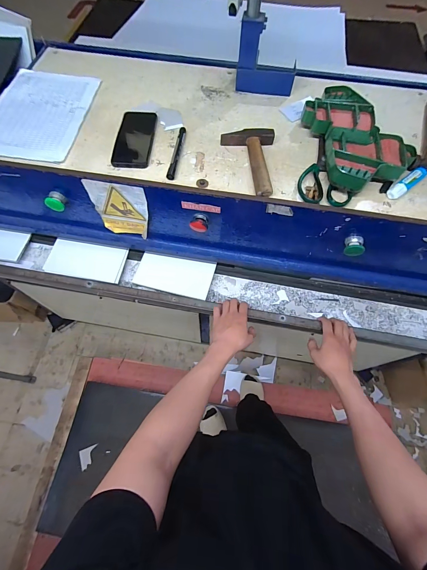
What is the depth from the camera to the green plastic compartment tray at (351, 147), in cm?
56.8
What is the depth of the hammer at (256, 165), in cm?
54.9
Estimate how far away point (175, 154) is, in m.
0.56
